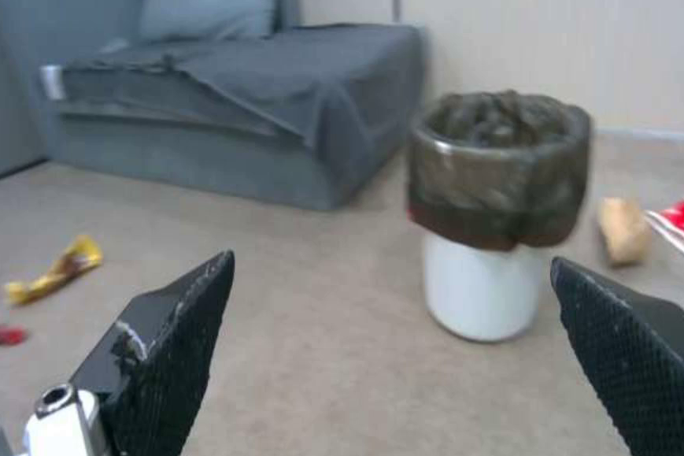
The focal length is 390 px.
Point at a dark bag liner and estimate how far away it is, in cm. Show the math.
Position in the image: (497, 161)
Edge pixels: (409, 161), (586, 179)
Span in pixels = sqrt((586 - 409)^2 + (179 - 161)^2) = 178 px
True span ≈ 24.8 cm
Distance = focal length * true span / span in pixels = 390 * 24.8 / 178 = 54.3 cm
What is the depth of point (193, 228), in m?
1.065
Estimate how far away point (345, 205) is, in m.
1.089
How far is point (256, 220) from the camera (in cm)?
106.6
